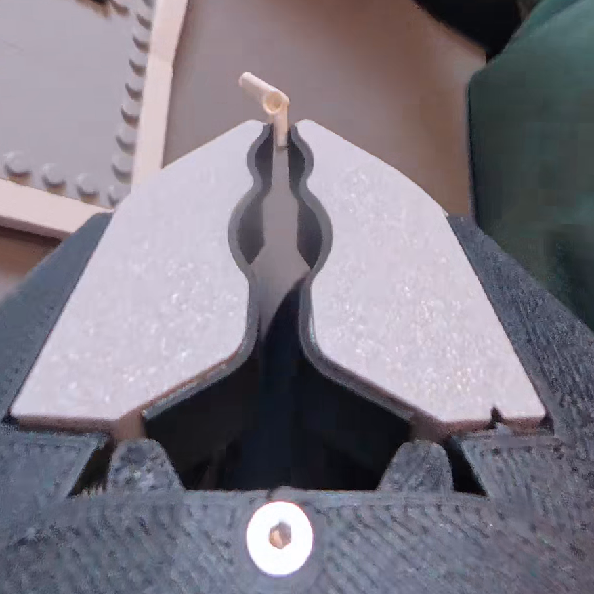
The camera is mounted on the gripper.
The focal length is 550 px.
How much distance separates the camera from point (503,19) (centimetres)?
~34.5 cm

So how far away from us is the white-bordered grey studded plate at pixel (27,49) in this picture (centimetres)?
~11.7 cm

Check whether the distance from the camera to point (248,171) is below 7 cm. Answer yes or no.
No

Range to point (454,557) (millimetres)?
~56 mm

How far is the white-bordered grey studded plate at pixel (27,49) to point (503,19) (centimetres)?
~33.6 cm

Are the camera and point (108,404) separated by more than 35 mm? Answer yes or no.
Yes

